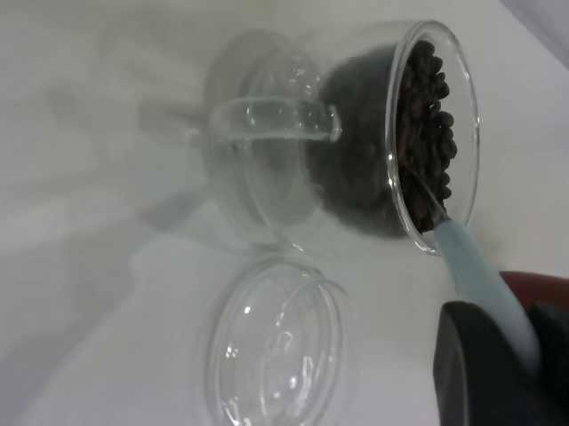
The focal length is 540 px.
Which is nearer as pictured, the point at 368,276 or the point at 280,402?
the point at 280,402

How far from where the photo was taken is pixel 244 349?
9.57 inches

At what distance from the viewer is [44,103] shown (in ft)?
0.567

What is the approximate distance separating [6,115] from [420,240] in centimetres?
13.8

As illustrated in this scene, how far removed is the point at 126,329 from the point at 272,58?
0.458 ft

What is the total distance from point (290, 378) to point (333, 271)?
0.063 metres

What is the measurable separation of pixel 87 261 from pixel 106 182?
0.092 feet

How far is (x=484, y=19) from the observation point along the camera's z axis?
470mm

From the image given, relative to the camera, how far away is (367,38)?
32.5cm

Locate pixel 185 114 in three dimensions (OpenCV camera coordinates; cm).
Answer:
(-4.2, -4.2, 21.7)

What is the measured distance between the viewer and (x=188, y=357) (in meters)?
0.218

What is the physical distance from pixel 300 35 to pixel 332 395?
0.627ft

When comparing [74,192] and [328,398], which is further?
[328,398]

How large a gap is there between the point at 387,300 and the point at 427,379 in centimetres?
8.4

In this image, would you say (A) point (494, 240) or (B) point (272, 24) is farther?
(A) point (494, 240)

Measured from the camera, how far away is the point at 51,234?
17.4 cm

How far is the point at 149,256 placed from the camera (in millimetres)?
204

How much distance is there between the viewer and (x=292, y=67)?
264mm

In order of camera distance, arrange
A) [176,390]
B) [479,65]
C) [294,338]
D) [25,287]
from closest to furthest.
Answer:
[25,287] → [176,390] → [294,338] → [479,65]

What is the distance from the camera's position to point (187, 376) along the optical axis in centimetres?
21.8

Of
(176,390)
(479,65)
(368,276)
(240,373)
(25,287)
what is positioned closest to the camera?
(25,287)

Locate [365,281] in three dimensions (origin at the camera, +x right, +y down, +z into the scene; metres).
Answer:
(0.045, 0.037, 0.324)

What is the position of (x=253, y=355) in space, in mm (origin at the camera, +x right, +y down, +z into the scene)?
(-17, 62, 248)
